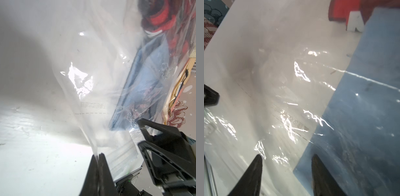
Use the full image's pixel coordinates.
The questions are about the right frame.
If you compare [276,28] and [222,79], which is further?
[222,79]

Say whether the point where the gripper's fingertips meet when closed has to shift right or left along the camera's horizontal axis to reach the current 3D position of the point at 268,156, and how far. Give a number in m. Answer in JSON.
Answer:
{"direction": "left", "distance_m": 0.036}

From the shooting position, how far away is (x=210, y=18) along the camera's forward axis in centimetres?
37.3

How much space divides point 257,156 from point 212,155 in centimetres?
20.6

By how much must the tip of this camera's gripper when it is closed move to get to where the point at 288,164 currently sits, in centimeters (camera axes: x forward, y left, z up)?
(5.3, 0.4, -3.3)

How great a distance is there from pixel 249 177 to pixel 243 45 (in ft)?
0.903

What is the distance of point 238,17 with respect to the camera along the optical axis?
297mm

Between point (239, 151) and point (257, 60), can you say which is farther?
point (257, 60)

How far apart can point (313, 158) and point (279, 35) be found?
202 mm

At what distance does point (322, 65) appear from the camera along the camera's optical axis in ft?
0.512

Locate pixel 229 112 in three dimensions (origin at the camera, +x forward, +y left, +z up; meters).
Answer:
(0.215, 0.156, -0.029)

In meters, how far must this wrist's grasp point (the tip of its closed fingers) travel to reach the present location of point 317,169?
0.028

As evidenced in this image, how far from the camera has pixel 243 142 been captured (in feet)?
0.600

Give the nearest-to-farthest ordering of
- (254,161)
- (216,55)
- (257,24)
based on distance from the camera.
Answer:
(254,161)
(257,24)
(216,55)

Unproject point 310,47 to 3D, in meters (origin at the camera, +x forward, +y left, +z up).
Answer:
(0.172, -0.011, 0.072)

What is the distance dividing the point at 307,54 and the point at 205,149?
0.957ft

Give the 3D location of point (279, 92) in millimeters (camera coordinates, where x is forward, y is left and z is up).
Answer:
(177, 38, 9)

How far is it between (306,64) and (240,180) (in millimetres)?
148

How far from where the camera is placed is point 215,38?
33.5cm

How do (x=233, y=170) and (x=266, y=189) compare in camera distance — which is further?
(x=233, y=170)

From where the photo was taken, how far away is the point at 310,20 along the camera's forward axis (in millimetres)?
185

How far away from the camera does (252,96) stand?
0.199m

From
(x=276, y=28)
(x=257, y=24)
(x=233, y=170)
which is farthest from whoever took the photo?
(x=257, y=24)

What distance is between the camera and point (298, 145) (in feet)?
0.484

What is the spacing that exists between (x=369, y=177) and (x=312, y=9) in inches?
8.77

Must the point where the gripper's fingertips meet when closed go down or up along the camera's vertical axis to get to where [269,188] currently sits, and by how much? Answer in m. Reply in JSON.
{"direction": "down", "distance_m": 0.067}

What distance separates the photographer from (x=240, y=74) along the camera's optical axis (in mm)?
231
